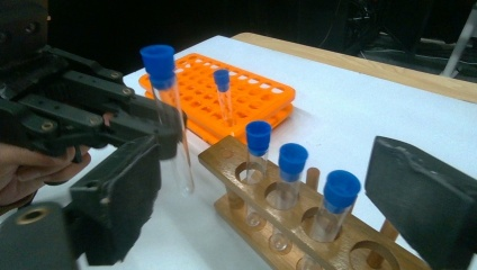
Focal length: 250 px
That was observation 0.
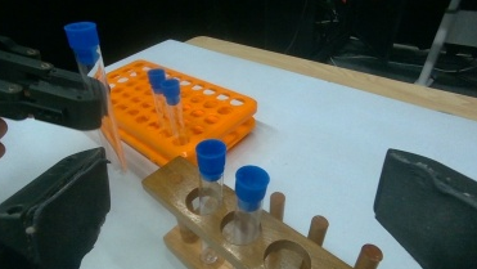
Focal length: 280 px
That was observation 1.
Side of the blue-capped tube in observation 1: left.
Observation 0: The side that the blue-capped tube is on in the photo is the left.
